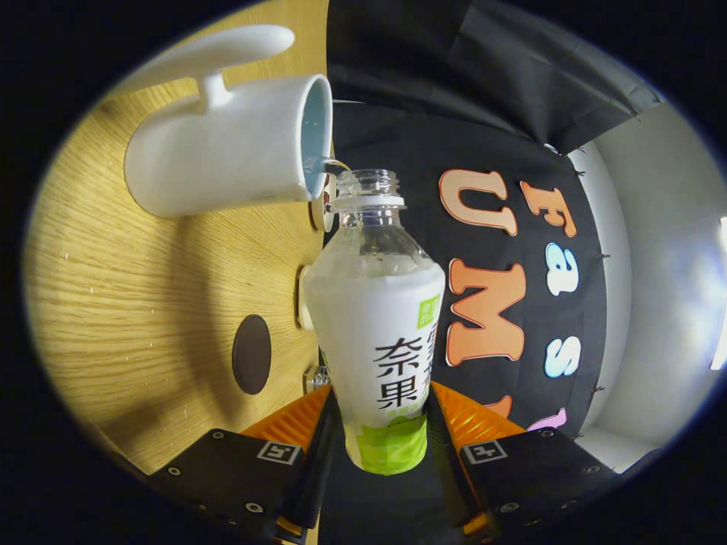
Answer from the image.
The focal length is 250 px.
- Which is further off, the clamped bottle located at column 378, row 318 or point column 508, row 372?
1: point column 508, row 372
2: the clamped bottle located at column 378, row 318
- 1
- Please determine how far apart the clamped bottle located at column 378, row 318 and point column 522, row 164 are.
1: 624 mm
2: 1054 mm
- 2
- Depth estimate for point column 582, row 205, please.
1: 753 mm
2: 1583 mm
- 1
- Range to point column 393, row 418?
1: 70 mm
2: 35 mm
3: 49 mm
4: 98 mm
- 4
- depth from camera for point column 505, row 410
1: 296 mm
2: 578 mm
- 2
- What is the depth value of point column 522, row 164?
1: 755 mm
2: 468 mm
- 1
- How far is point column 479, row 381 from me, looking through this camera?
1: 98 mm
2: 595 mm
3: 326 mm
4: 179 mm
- 2
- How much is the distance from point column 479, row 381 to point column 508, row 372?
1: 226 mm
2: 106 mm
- 2
